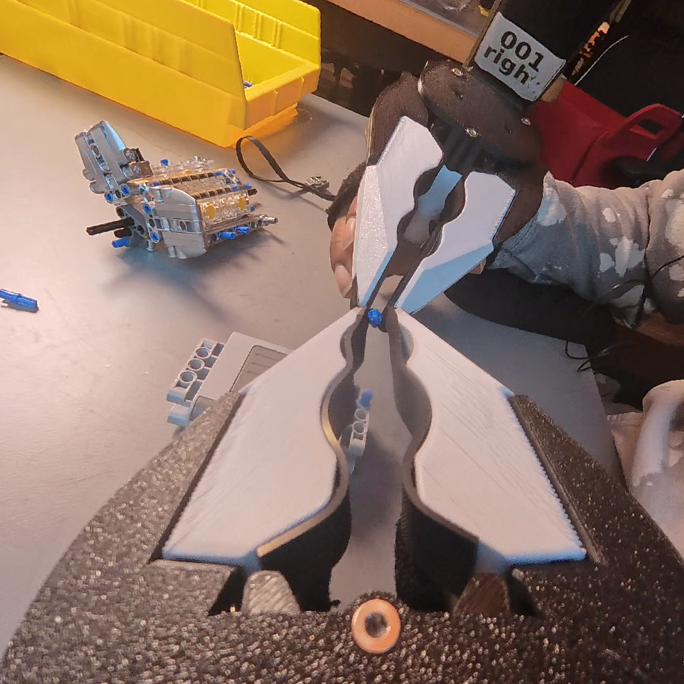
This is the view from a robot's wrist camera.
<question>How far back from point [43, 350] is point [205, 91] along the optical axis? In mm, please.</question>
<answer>168</answer>
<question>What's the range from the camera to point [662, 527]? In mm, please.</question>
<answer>189</answer>
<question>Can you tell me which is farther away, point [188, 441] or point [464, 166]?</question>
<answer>point [464, 166]</answer>
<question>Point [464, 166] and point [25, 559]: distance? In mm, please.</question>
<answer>247</answer>
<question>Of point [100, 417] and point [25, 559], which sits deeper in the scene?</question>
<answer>point [100, 417]</answer>
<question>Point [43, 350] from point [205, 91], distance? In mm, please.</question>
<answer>277</answer>
